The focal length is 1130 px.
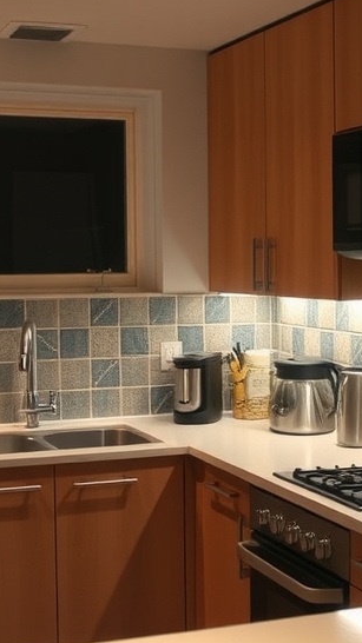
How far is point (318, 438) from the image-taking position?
148 inches

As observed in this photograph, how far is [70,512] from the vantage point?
365cm

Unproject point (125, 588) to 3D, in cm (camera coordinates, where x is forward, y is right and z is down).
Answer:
(373, -18, 87)

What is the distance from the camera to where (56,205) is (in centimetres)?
431

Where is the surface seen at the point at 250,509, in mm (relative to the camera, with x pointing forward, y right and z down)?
(3277, 202, 544)

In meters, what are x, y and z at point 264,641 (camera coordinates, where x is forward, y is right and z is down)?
(1.63, 0.12, 0.46)

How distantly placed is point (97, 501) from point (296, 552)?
0.84m

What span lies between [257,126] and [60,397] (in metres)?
1.22

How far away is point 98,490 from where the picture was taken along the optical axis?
3663mm

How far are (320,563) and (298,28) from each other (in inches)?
65.7

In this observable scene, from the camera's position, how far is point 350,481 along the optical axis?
3023 millimetres

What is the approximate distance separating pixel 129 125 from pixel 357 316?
123 centimetres

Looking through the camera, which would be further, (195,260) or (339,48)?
(195,260)

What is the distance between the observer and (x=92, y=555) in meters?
3.68

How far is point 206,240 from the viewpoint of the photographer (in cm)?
434

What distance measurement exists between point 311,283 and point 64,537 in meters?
1.14

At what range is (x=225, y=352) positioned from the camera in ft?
14.4

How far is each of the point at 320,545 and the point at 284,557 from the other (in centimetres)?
24

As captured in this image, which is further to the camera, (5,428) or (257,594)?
(5,428)

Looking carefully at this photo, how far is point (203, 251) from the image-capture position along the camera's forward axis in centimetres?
434

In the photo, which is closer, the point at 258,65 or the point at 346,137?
the point at 346,137
